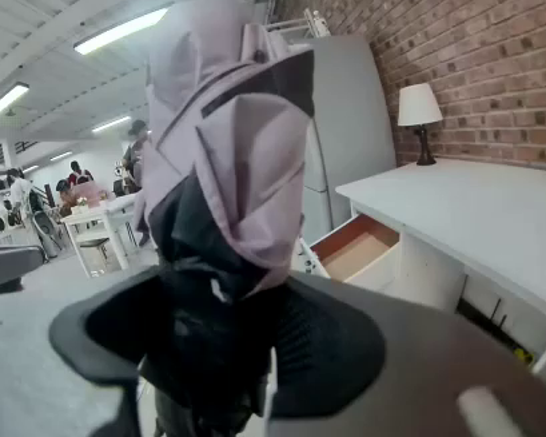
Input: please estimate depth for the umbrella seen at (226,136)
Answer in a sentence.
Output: Measured from the camera, the umbrella seen at (226,136) is 0.053 m away.
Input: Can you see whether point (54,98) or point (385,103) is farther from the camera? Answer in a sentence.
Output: Comparing point (385,103) and point (54,98), the more distant object is point (54,98).
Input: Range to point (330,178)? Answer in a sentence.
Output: Point (330,178) appears at a camera distance of 1.090 m.
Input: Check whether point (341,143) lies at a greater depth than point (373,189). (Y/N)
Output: Y
